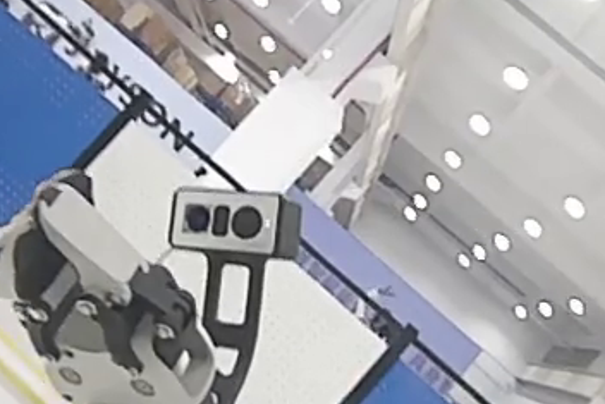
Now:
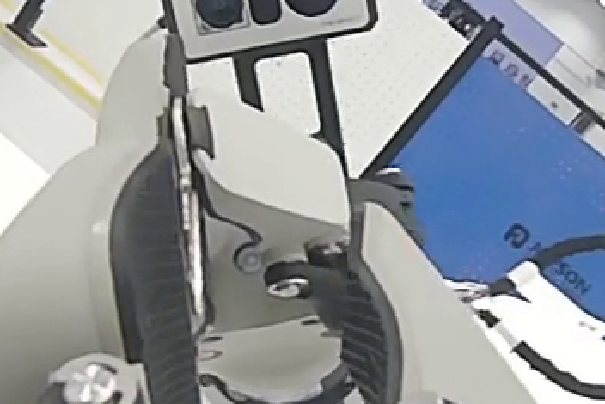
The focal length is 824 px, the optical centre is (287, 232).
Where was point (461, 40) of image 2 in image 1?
[380, 344]
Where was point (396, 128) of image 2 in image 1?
out of view
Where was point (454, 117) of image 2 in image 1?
out of view
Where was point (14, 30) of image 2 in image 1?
out of view
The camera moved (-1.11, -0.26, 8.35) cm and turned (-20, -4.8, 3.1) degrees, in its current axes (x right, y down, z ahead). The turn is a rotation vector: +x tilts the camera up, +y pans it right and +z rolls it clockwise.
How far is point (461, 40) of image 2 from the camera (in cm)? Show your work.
In image 1: (380, 344)
Lens distortion: small
Without the rotation = (380, 344) rotated by (20, 4.8, -3.1) degrees = (452, 45)
Parallax in x = 452 - 461 = -9 px, too small to triangulate
Depth ≈ 308.7 cm
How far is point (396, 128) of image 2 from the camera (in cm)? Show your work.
In image 1: out of view, so can't triangulate
Depth ≈ 323.9 cm
